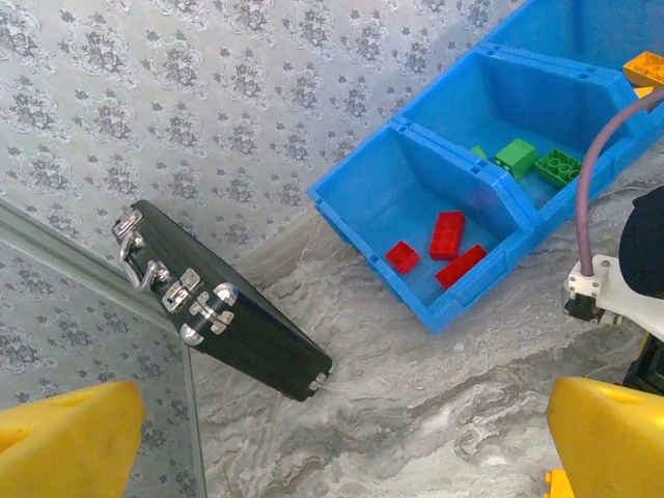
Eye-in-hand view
Along the camera's viewing axis, pixel <543, 214> is 0.42m out.
In terms of distance to the camera, between pixel <337, 267> and pixel <446, 450> the larger belongs to pixel <337, 267>.
The depth of pixel <370, 239> is 0.59m.
The depth of pixel <29, 150> is 0.52m.
